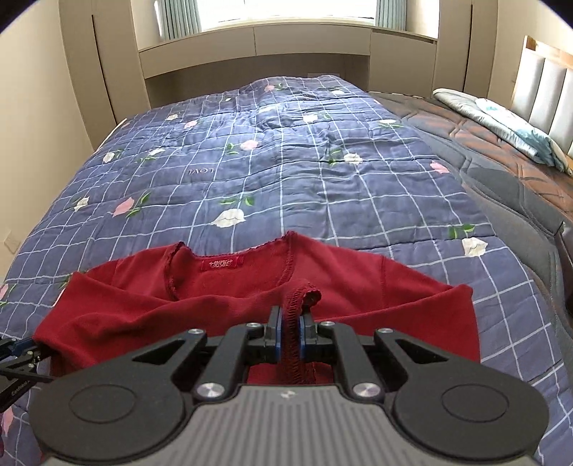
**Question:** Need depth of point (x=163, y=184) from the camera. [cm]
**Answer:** around 47.5cm

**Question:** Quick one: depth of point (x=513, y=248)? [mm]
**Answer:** around 346mm

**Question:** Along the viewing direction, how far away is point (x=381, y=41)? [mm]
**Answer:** around 1149mm

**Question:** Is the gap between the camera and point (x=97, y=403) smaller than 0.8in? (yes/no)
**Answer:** no

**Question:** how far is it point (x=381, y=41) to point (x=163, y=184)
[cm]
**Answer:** around 153.1cm

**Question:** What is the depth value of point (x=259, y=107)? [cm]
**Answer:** around 76.0cm

